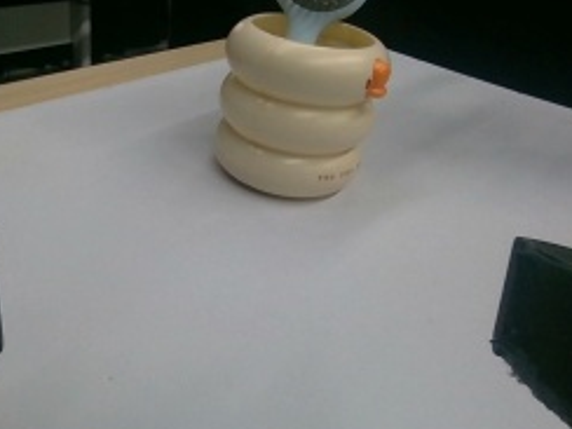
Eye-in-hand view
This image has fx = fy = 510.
From where the picture was taken, the point at <169, 418> is about eight inches away.
From the viewpoint of this photo, the point at <453, 26> is thirty inches away.
The camera is separated from the point at <73, 390> by eight inches.
From where the picture was taken, the point at <376, 48> is about thirteen inches away.
Measured from the camera, the point at <282, 315> is ten inches away.
From where the picture was taken, the point at <50, 244> is about ten inches away.
The point at <113, 15> has a depth from the camera of seventy-eight inches.
